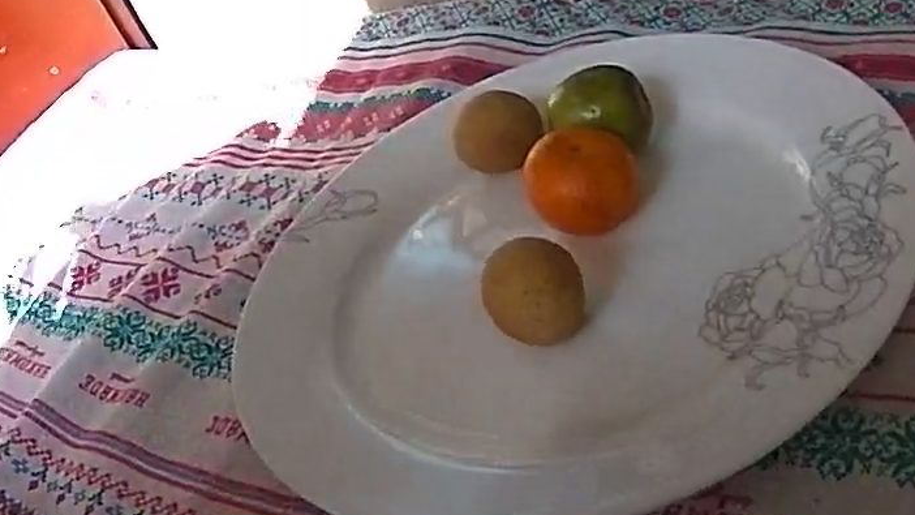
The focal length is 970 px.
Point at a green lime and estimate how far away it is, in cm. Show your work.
Position in the image: (608, 99)
Opposite edges: (554, 88), (652, 117)
Size in pixels = sqrt((652 - 554)^2 + (117 - 88)^2) = 102 px
Physical size: about 3.1 cm
Distance from the camera = focal length * physical size / size in pixels = 970 * 3.1 / 102 = 29.5 cm
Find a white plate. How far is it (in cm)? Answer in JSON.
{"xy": [760, 277], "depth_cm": 23.6}
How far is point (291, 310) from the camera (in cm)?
30.1
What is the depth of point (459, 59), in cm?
38.4
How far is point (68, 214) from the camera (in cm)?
44.8
